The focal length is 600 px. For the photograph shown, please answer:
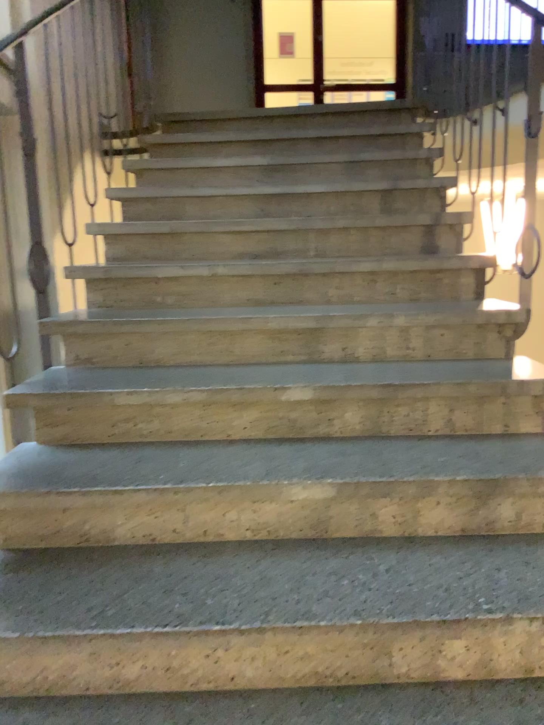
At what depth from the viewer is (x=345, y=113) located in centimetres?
358

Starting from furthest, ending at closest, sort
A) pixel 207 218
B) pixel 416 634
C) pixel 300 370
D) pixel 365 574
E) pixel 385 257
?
1. pixel 207 218
2. pixel 385 257
3. pixel 300 370
4. pixel 365 574
5. pixel 416 634

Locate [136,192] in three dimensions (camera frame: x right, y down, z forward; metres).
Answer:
(-0.63, -0.76, 2.82)

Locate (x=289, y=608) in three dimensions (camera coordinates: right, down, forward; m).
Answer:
(0.04, 0.52, 1.21)

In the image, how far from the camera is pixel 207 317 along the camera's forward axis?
6.72 ft

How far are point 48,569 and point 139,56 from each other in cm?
339

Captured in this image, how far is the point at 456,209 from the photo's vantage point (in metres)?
2.60

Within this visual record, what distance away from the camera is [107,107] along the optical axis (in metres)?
2.81

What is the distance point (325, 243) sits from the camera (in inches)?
98.0

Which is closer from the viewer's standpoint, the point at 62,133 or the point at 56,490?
the point at 56,490

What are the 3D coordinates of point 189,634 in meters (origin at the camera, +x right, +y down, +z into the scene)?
(-0.16, 0.55, 1.18)

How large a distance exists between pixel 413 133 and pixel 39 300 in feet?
7.05

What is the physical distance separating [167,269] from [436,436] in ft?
4.09

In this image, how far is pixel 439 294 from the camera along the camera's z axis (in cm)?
226

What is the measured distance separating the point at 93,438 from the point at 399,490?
88cm

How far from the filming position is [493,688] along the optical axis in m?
1.22

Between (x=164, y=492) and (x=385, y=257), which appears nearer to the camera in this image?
(x=164, y=492)

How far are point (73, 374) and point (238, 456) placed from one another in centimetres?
63

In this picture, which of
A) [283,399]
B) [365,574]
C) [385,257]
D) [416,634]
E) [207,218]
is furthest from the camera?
[207,218]

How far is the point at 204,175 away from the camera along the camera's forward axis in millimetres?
2996

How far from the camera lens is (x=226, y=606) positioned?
122 cm

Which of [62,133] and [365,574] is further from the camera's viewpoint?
[62,133]

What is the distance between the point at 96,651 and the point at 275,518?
19.5 inches
